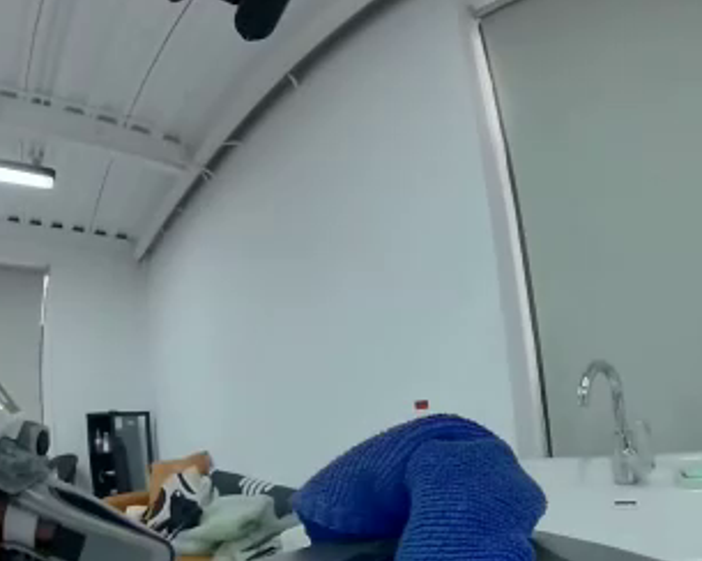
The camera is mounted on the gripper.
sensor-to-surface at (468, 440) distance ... 8.3cm.
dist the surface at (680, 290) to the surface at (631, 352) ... 20.8cm.
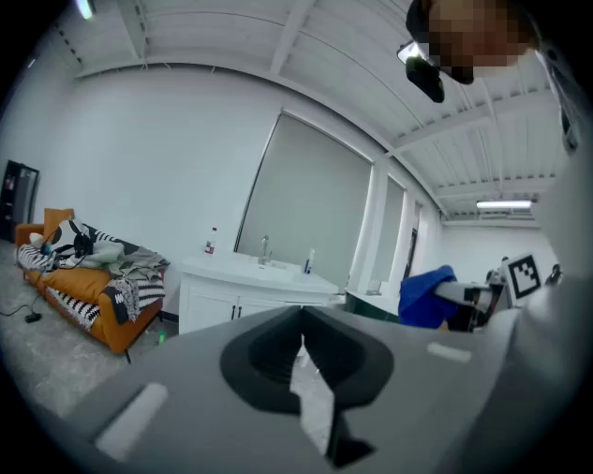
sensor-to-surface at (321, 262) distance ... 171.5cm.
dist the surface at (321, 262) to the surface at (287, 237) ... 55.3cm.
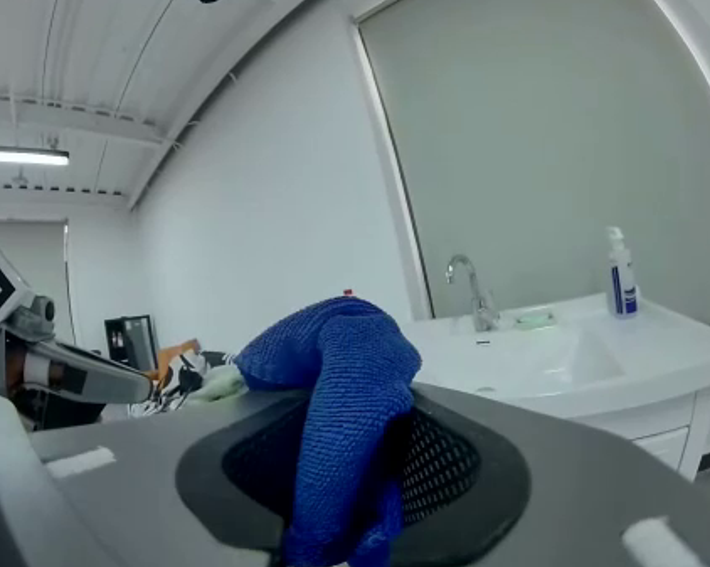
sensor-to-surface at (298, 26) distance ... 111.3cm.
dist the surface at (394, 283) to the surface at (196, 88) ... 221.2cm.
